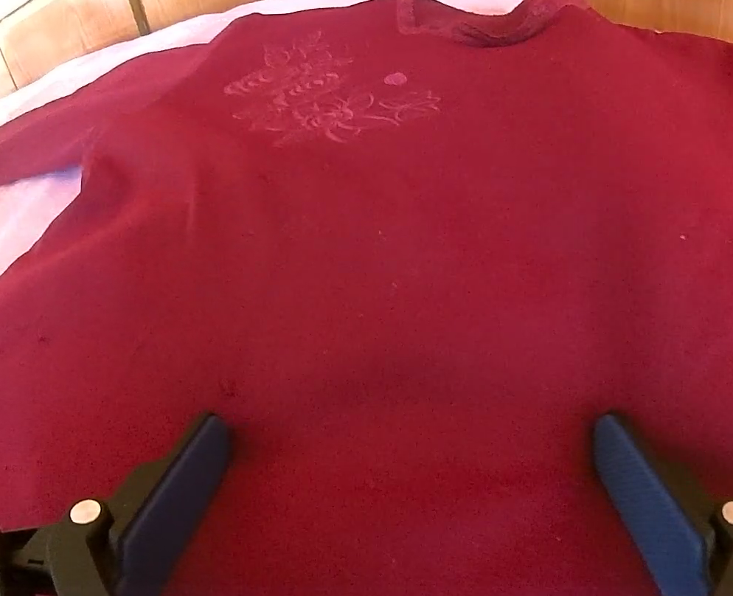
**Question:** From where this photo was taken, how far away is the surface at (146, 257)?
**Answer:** 146mm.

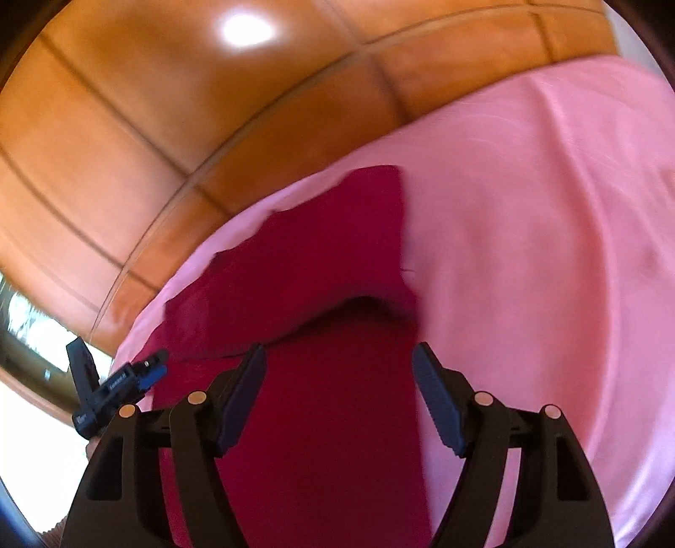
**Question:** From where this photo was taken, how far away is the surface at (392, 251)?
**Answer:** 218mm.

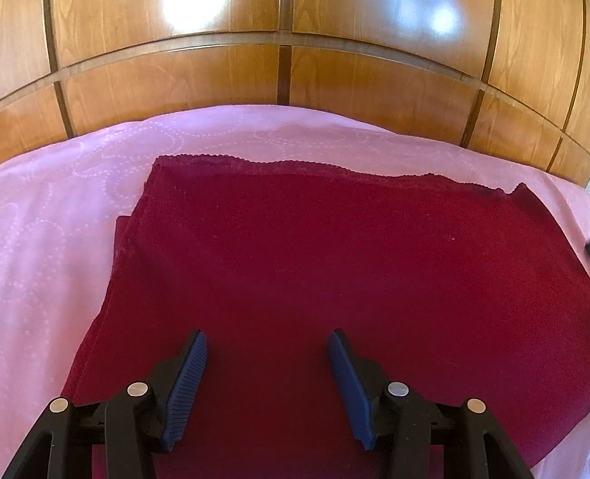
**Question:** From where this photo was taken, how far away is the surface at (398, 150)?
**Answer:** 413mm.

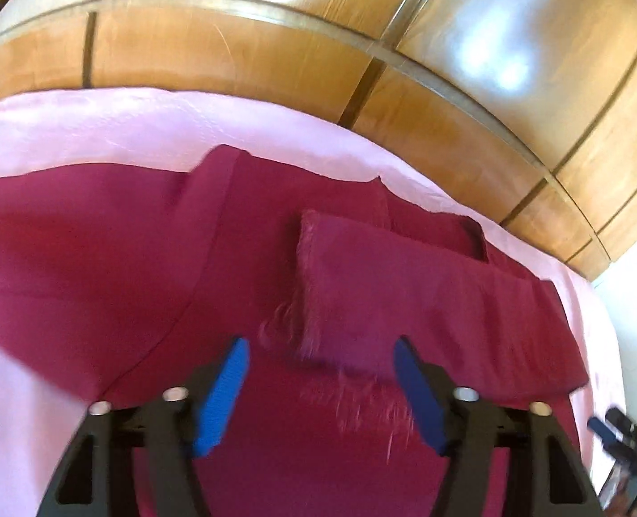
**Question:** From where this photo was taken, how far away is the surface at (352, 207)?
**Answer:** 212mm.

